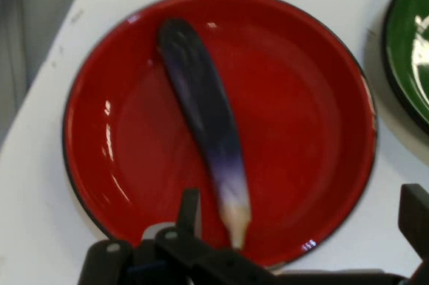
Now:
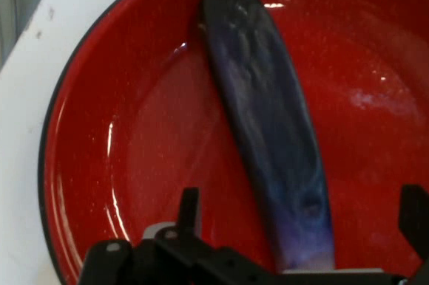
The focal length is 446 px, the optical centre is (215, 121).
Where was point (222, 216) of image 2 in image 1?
[179, 164]
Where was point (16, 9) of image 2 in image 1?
[26, 61]
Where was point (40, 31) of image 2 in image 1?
[54, 62]
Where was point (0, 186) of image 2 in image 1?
[35, 160]
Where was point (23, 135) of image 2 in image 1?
[48, 127]
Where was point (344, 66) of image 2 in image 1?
[254, 66]
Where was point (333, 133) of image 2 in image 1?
[248, 108]
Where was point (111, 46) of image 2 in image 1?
[102, 63]
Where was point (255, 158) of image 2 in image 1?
[194, 121]
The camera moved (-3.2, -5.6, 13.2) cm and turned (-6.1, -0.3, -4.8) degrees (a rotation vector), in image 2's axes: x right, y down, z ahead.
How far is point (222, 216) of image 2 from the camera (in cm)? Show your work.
Match in image 1: (179, 164)
Lens distortion: small
With the camera's turn undone = (179, 164) rotated by (6.1, 0.3, 4.8) degrees = (180, 113)
Disparity in y = 113 - 216 = -103 px
Pixels from centre = 113 - 121 = -8 px
Depth = (focal length × move down - pixels from centre × move ahead) / disparity = (446 × (-5.6) - (-8) × 13.2) / (-103) = (-2497.6 - (-105.6)) / (-103) = -2392 / (-103) = 23.2 cm
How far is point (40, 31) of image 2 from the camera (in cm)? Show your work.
Match in image 1: (54, 62)
Lens distortion: small
With the camera's turn undone = (54, 62) rotated by (6.1, 0.3, 4.8) degrees = (61, -1)
Disparity in y = -1 - 31 = -32 px
Pixels from centre = -1 - 121 = -122 px
Depth = (focal length × move down - pixels from centre × move ahead) / disparity = (446 × (-5.6) - (-122) × 13.2) / (-32) = (-2497.6 - (-1610.4)) / (-32) = -887.2 / (-32) = 27.7 cm
